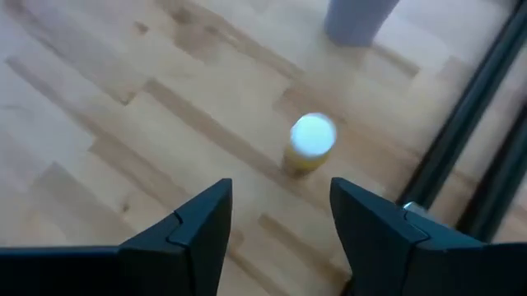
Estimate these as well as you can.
### If this were one lens of a stereo pair, which would show the larger disparity between left and right images: the purple-grey bottle located at (x=356, y=16) or the yellow white-capped paint bottle located at (x=314, y=131)?
The yellow white-capped paint bottle.

### Suppose both were swapped for identical balls at the same spots. Which ball would appear tinier, the purple-grey bottle located at (x=356, y=16) or the yellow white-capped paint bottle located at (x=314, y=131)?
The purple-grey bottle.

